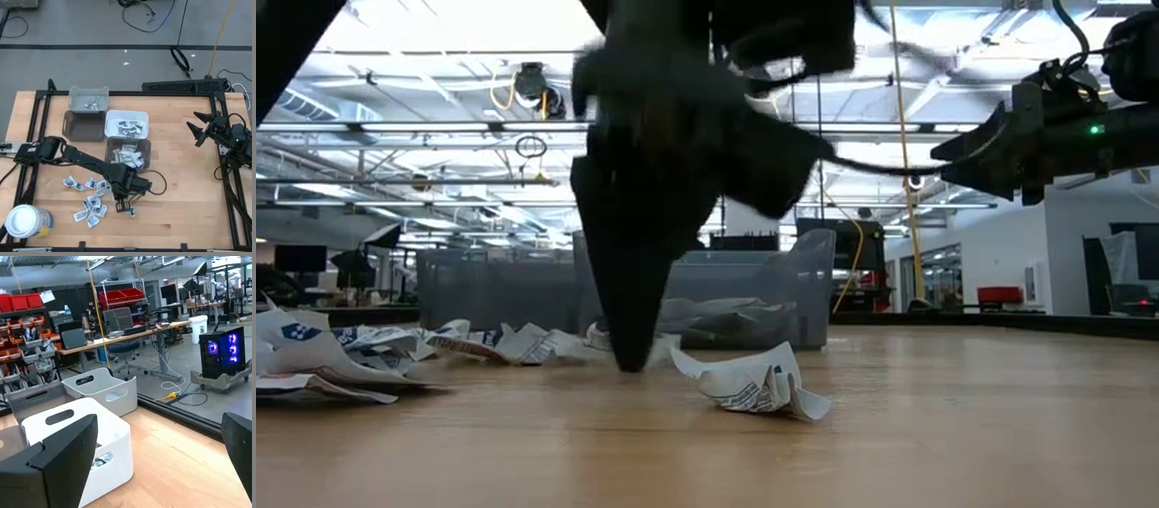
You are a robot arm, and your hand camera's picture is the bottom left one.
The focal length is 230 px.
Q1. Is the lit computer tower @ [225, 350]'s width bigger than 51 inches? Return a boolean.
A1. False

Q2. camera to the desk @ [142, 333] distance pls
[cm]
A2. Approximately 269 centimeters

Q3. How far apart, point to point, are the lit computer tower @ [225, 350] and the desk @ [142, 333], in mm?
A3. Approximately 960 millimeters

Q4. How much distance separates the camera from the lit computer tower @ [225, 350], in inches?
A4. Approximately 98 inches

